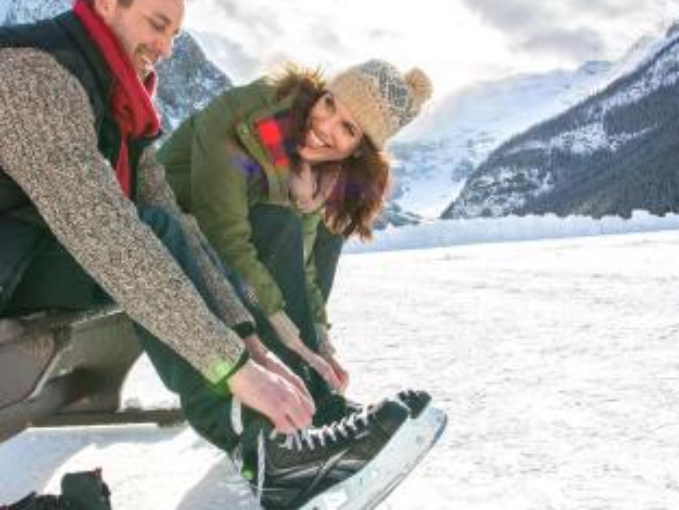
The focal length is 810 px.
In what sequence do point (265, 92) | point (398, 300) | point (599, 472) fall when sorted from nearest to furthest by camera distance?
point (599, 472)
point (265, 92)
point (398, 300)

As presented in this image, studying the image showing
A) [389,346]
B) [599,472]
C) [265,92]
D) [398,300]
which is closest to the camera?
[599,472]

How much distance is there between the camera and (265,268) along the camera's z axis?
201 centimetres

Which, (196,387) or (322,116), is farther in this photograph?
(322,116)

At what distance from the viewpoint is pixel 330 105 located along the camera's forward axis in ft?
7.39

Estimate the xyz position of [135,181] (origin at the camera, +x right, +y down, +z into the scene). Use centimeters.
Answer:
(-48, -17, 187)

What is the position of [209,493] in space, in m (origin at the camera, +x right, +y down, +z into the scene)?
(-0.32, 0.58, 1.95)

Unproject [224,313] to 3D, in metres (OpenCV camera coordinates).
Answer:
(-0.22, 0.11, 1.56)

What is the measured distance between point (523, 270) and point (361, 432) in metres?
5.92

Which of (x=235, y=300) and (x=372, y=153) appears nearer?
(x=235, y=300)

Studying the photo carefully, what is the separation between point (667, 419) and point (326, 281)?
43.2 inches

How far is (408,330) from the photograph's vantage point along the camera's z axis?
421cm

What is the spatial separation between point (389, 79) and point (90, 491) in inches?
54.9

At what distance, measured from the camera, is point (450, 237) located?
1447 centimetres

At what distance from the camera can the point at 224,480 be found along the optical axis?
6.67ft

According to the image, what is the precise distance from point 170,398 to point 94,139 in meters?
1.69

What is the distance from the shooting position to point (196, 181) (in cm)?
208

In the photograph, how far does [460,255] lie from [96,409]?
832 cm

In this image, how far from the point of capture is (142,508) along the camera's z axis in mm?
1884

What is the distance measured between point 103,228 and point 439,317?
3.41 meters

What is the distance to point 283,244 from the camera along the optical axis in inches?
80.8

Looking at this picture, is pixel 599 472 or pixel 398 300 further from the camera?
pixel 398 300

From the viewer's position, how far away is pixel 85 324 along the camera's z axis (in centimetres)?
171
